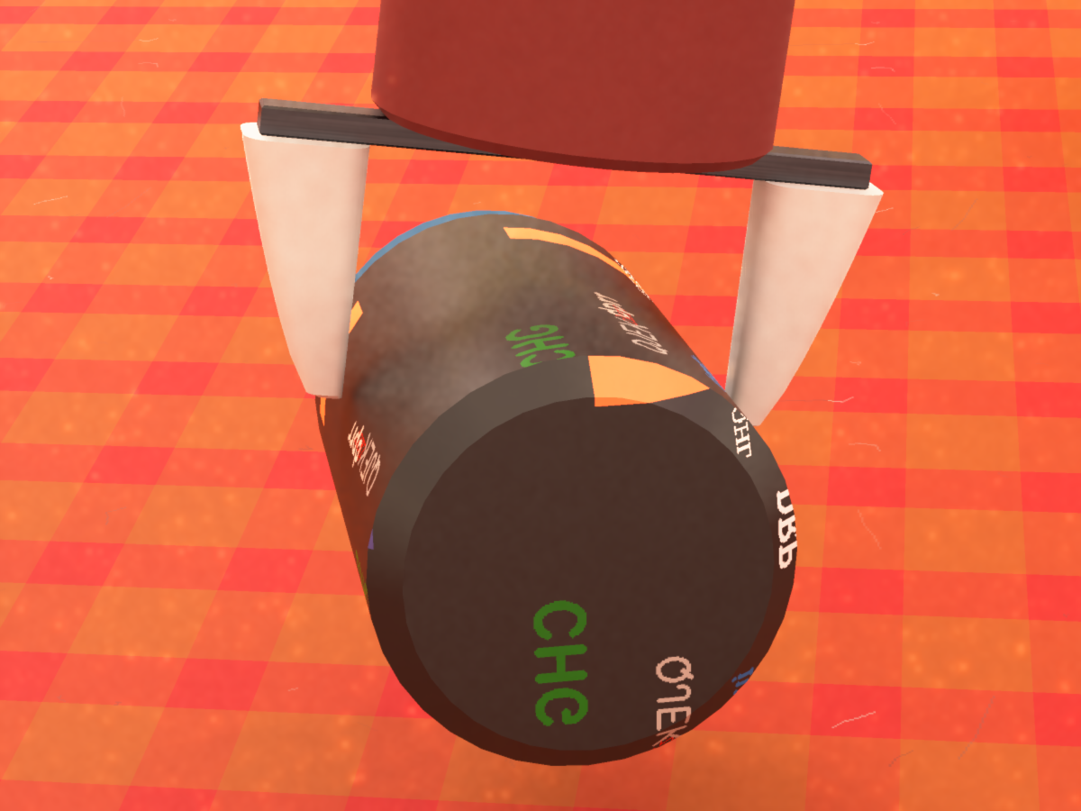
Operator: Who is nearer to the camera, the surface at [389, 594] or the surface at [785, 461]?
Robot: surface at [389, 594]
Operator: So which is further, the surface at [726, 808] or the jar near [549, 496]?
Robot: surface at [726, 808]
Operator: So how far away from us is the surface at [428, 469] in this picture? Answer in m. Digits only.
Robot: 0.456
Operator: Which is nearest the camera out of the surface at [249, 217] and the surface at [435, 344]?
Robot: surface at [435, 344]
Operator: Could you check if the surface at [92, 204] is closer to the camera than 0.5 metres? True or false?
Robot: False.
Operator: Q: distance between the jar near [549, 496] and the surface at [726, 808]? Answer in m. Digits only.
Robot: 0.140
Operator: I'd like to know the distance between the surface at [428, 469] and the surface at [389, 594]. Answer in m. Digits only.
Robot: 0.025
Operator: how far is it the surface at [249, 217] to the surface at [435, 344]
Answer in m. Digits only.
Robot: 0.387
